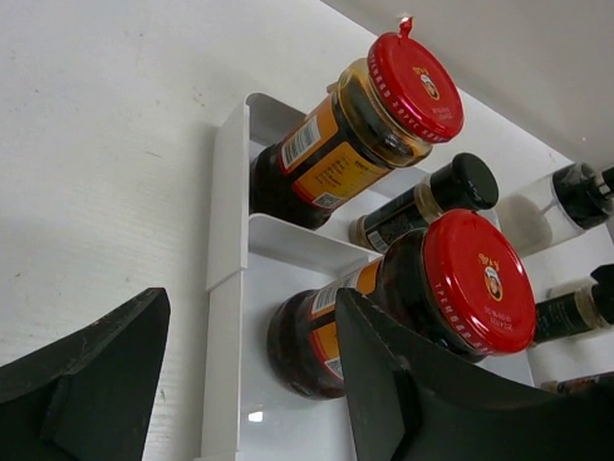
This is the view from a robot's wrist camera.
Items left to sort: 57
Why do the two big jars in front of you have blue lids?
The lids on the two big jars are red, not blue.

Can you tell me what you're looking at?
I see two dark jars with red lids and some smaller black-capped containers in and around white bins on a pale surface, with my black gripper fingers in front.

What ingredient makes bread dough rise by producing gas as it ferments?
Yeast

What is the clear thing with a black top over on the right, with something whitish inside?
A small bottle or shaker

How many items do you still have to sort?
57 items

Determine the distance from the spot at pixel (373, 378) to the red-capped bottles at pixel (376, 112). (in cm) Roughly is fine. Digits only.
18

